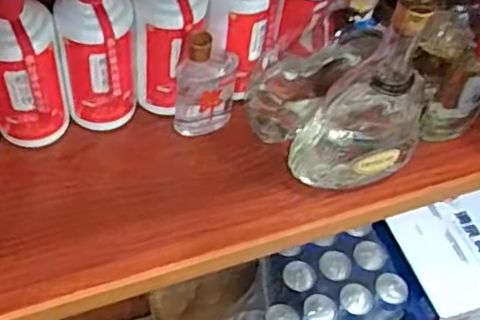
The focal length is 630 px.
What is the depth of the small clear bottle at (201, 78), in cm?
65.9
